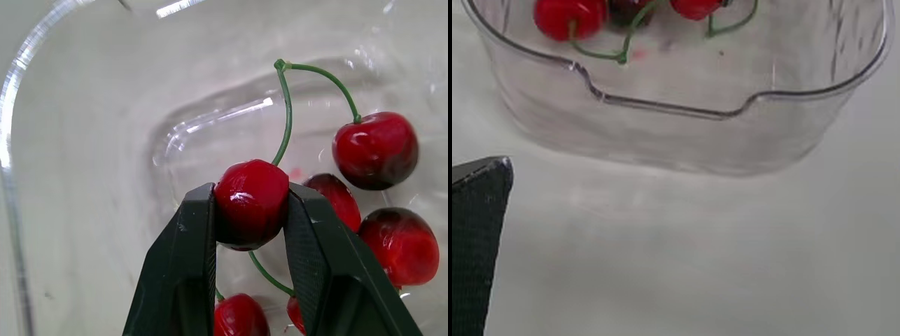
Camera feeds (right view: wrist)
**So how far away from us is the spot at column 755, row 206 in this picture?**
around 9.8in

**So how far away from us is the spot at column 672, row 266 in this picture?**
around 9.2in

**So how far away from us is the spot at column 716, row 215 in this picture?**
around 9.7in

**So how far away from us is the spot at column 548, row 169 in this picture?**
around 9.6in

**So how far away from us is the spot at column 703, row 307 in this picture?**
around 9.0in

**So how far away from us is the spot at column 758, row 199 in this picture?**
around 9.9in

